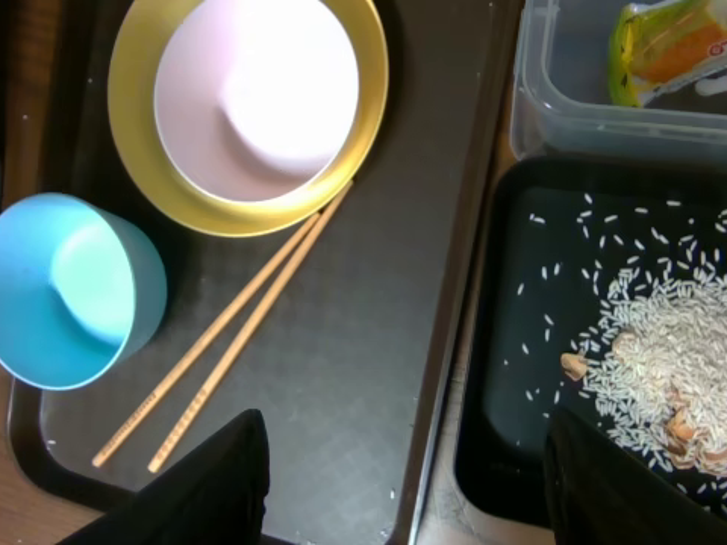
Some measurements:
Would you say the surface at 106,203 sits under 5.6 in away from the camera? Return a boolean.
false

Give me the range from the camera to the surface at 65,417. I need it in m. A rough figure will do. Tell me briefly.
The surface at 65,417 is at a depth of 0.37 m.

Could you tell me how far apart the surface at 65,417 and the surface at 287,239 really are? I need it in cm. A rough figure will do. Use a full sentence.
In the real scene, the surface at 65,417 and the surface at 287,239 are separated by 22 cm, point to point.

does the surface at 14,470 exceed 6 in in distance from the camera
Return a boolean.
true

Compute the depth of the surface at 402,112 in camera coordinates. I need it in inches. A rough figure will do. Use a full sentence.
Measured from the camera, the surface at 402,112 is 12 in away.

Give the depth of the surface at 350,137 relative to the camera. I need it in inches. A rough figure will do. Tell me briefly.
The depth of the surface at 350,137 is 11 in.

